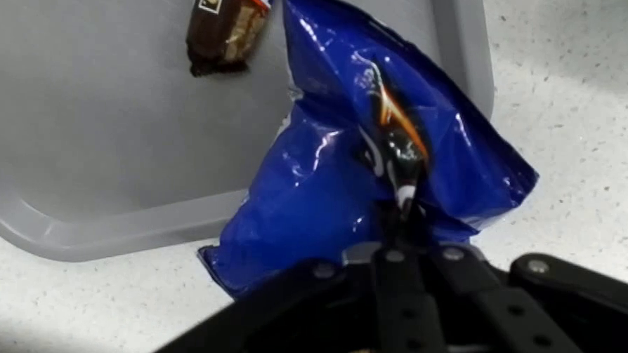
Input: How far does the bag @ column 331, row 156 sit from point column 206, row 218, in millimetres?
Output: 162
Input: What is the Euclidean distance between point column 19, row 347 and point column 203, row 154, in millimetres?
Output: 237
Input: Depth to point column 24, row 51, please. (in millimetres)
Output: 271
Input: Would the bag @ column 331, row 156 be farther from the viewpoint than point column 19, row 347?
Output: no
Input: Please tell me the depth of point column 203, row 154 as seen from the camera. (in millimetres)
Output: 290
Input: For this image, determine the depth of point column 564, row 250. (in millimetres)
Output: 297
